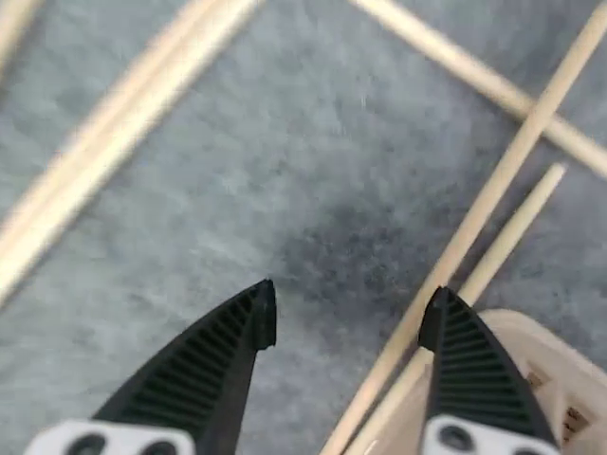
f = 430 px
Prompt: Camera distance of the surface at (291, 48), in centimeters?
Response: 14.2 cm, roughly.

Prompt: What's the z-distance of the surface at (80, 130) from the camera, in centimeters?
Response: Its depth is about 14.2 cm.

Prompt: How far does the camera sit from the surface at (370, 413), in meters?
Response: Depth: 0.161 m.

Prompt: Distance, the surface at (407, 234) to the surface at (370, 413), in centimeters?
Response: About 6.8 cm.

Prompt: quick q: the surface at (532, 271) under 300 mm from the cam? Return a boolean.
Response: true

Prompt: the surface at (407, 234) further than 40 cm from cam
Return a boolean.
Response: false

